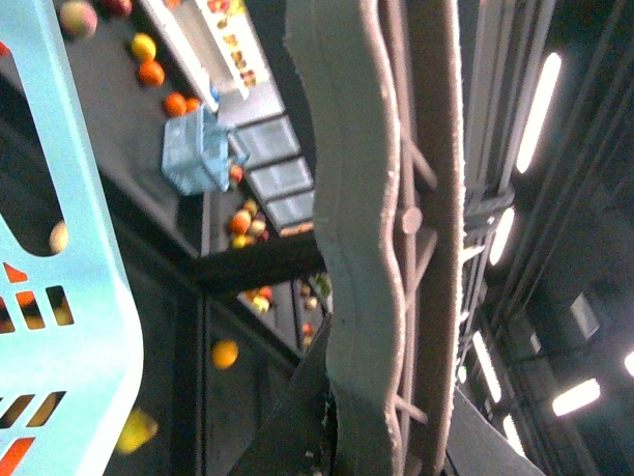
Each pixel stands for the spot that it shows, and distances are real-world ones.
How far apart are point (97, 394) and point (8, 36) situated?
17.2 centimetres

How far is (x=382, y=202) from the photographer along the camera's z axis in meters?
0.062

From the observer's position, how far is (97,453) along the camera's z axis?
0.606 feet

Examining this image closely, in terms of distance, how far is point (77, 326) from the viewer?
231mm

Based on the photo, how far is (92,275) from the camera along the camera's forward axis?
0.725 ft

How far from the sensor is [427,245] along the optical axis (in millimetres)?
65

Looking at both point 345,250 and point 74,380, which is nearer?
point 345,250

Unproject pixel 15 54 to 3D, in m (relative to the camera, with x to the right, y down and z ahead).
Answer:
(-0.135, -0.082, 0.185)

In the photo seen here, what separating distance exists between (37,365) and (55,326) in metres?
0.022

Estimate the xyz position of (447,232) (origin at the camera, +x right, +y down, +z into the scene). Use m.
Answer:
(0.021, -0.001, 0.065)

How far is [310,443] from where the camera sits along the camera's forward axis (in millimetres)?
63

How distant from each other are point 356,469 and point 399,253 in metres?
0.035

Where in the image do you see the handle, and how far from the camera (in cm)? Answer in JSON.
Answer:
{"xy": [373, 249], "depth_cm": 6.3}

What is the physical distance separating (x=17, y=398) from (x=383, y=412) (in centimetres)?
23.6

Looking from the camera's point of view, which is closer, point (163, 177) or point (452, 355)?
point (452, 355)

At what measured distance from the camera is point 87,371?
8.56 inches

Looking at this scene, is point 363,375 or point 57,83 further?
point 57,83

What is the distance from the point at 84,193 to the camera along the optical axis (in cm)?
20.8
